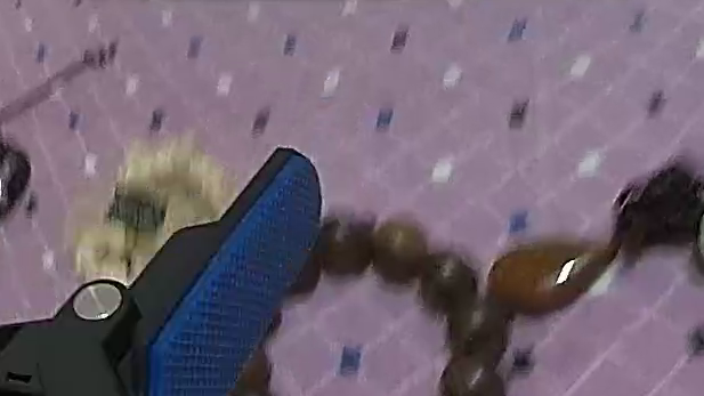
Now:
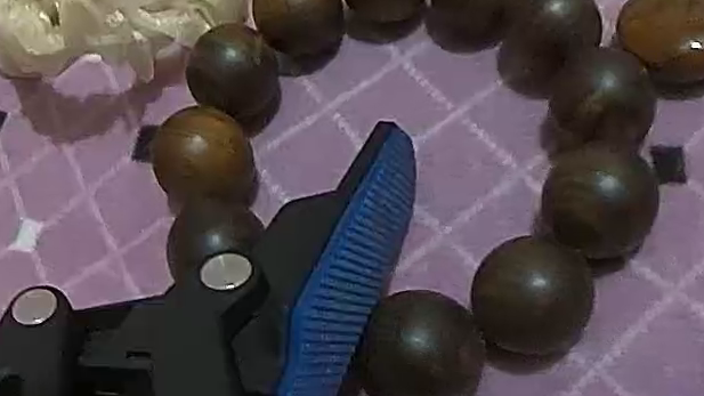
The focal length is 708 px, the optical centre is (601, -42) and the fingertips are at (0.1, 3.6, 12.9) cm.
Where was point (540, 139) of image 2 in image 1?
[441, 345]
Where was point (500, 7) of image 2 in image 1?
[415, 263]
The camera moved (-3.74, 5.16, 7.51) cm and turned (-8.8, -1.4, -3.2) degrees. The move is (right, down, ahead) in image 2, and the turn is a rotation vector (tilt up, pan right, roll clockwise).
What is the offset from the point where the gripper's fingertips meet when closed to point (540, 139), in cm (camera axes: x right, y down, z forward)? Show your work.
Same point in image 1: (441, 345)
Lens distortion: too large to triangulate
Estimated depth ≈ 12.9 cm
Right of the camera = (x - centre x) × depth / focal length = (540 - 601) × 12.9 / 708 = -1.1 cm
Down from the camera = (y - centre y) × depth / focal length = (139 - (-42)) × 12.9 / 708 = 3.3 cm
Offset = (right, down, depth) - fingertips = (-1.1, 3.3, 12.9) - (0.1, 3.6, 12.9) = (-1.2, -0.3, 0.0) cm
Would the fingertips close on that exact spot? yes
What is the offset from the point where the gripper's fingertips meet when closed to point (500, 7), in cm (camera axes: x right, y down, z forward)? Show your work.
Same point in image 1: (415, 263)
Lens distortion: too large to triangulate
Estimated depth ≈ 14.1 cm
Right of the camera = (x - centre x) × depth / focal length = (500 - 601) × 14.1 / 708 = -2.0 cm
Down from the camera = (y - centre y) × depth / focal length = (7 - (-42)) × 14.1 / 708 = 1.0 cm
Offset = (right, down, depth) - fingertips = (-2.0, 1.0, 14.1) - (0.1, 3.6, 12.9) = (-2.1, -2.6, 1.2) cm
Would the fingertips close on that exact spot? no
